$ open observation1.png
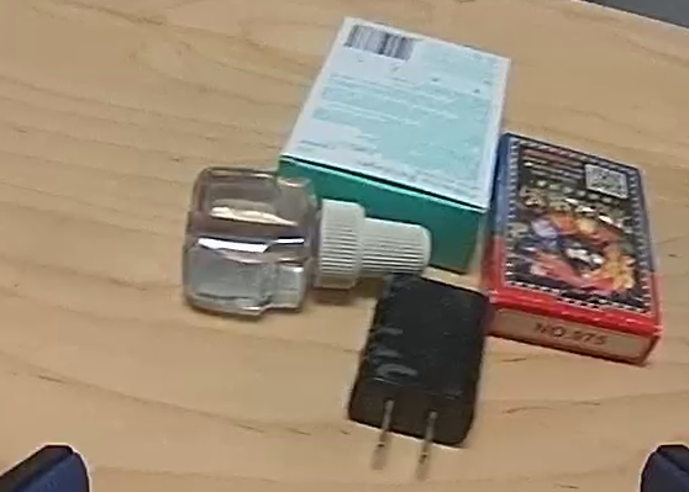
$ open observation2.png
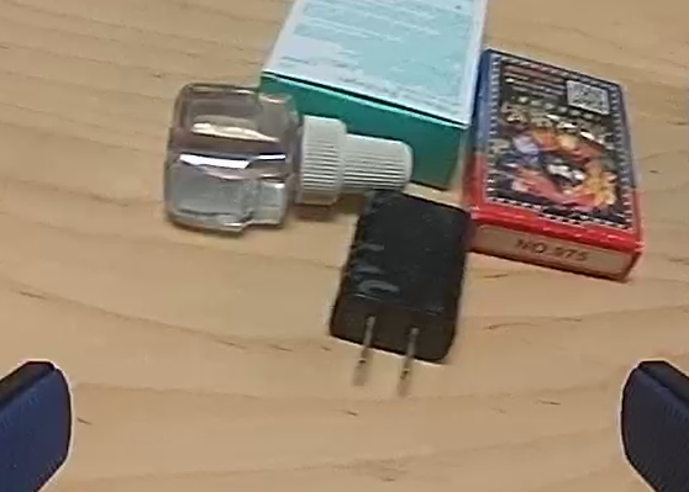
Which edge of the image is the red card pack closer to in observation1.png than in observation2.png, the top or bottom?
Bottom

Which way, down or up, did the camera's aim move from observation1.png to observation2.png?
Down

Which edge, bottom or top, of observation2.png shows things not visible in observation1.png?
Bottom

